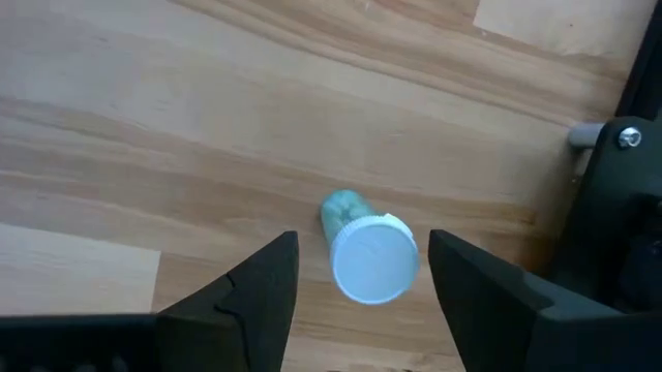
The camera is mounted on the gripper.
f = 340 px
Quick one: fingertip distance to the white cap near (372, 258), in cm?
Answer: 1
